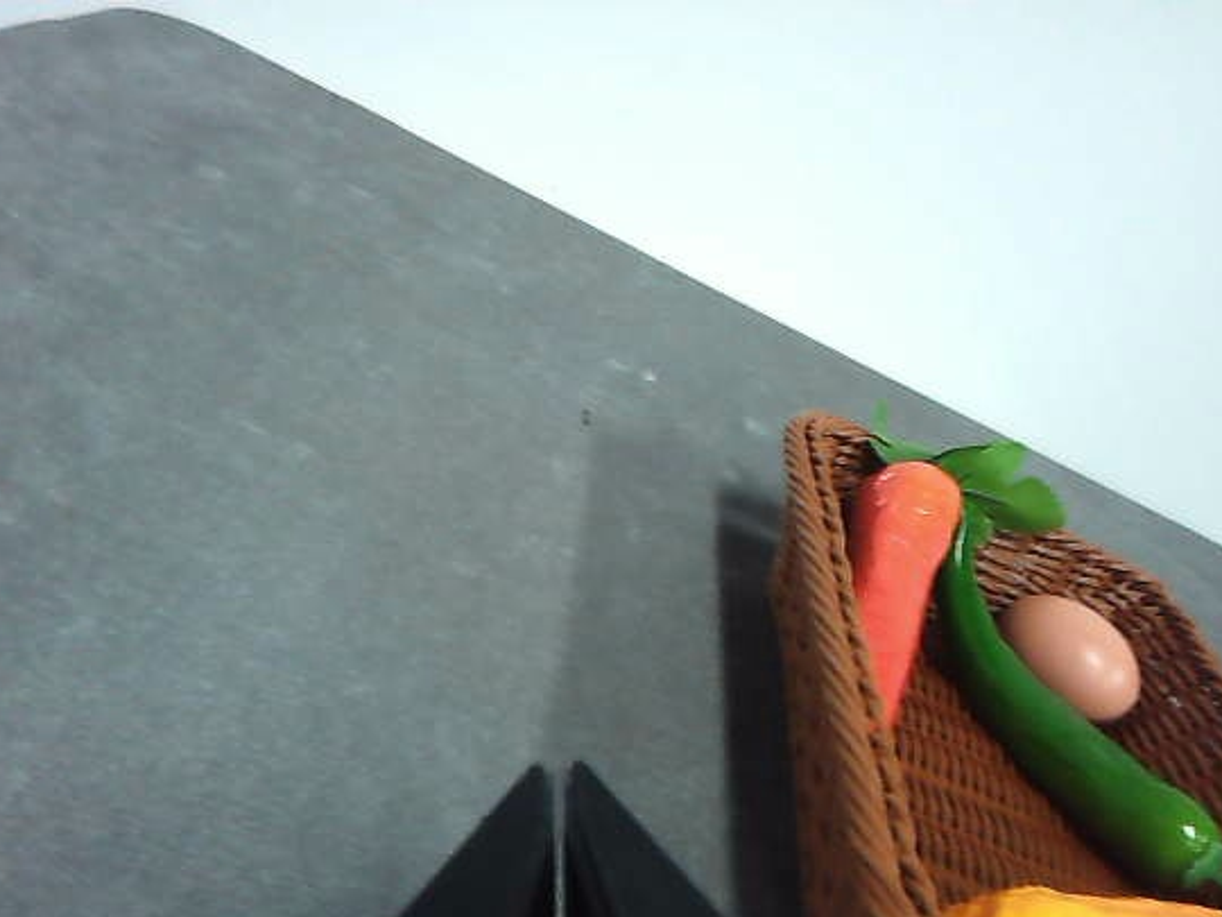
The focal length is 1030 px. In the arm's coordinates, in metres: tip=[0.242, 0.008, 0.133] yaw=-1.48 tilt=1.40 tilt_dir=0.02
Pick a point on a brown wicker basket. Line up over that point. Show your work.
Brown wicker basket: pixel (849, 750)
Going straight down, the gripper lands: below the picture
Gap right in the picture ≈ 0.100 m
Gap up in the picture ≈ 0.103 m
Picture right, in the arm's axes = (cos(yaw), sin(yaw)) = (cos(-1.48), sin(-1.48)) = (0.091, -0.996)
Picture up, in the arm's axes = (-sin(yaw), cos(yaw)) = (0.996, 0.091)
Move = gap right · picture right + gap up · picture up = 0.100 · (0.091, -0.996) + 0.103 · (0.996, 0.091) = (0.112, -0.090) m
Goal = tip + move = (0.242, 0.008) + (0.112, -0.090) = (0.354, -0.082) m
Length of the move = √(0.112² + (-0.090)²) = 0.144 m
Lined up already (within 0.02 m)? 0.144 ≥ 0.02, so no
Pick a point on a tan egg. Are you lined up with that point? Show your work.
Tan egg: pixel (1069, 653)
Going straight down, the gripper lands: below the picture
Gap right in the picture ≈ 0.250 m
Gap up in the picture ≈ 0.241 m
Picture right, in the arm's axes = (cos(yaw), sin(yaw)) = (cos(-1.48), sin(-1.48)) = (0.091, -0.996)
Picture up, in the arm's axes = (-sin(yaw), cos(yaw)) = (0.996, 0.091)
Move = gap right · picture right + gap up · picture up = 0.250 · (0.091, -0.996) + 0.241 · (0.996, 0.091) = (0.263, -0.227) m
Goal = tip + move = (0.242, 0.008) + (0.263, -0.227) = (0.505, -0.219) m
Length of the move = √(0.263² + (-0.227)²) = 0.347 m
Lined up (within 0.02 m)? 0.347 ≥ 0.02, so no
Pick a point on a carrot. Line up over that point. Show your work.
Carrot: pixel (895, 569)
Going straight down, the gripper lands: below the picture
Gap right in the picture ≈ 0.156 m
Gap up in the picture ≈ 0.228 m
Picture right, in the arm's axes = (cos(yaw), sin(yaw)) = (cos(-1.48), sin(-1.48)) = (0.091, -0.996)
Picture up, in the arm's axes = (-sin(yaw), cos(yaw)) = (0.996, 0.091)
Move = gap right · picture right + gap up · picture up = 0.156 · (0.091, -0.996) + 0.228 · (0.996, 0.091) = (0.241, -0.135) m
Goal = tip + move = (0.242, 0.008) + (0.241, -0.135) = (0.483, -0.127) m
Length of the move = √(0.241² + (-0.135)²) = 0.276 m
Lined up already (within 0.02 m)? 0.276 ≥ 0.02, so no
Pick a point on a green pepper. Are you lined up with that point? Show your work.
Green pepper: pixel (1064, 759)
Going straight down, the gripper lands: below the picture
Gap right in the picture ≈ 0.230 m
Gap up in the picture ≈ 0.186 m
Picture right, in the arm's axes = (cos(yaw), sin(yaw)) = (cos(-1.48), sin(-1.48)) = (0.091, -0.996)
Picture up, in the arm's axes = (-sin(yaw), cos(yaw)) = (0.996, 0.091)
Move = gap right · picture right + gap up · picture up = 0.230 · (0.091, -0.996) + 0.186 · (0.996, 0.091) = (0.206, -0.212) m
Goal = tip + move = (0.242, 0.008) + (0.206, -0.212) = (0.448, -0.204) m
Length of the move = √(0.206² + (-0.212)²) = 0.296 m
Lined up (within 0.02 m)? 0.296 ≥ 0.02, so no
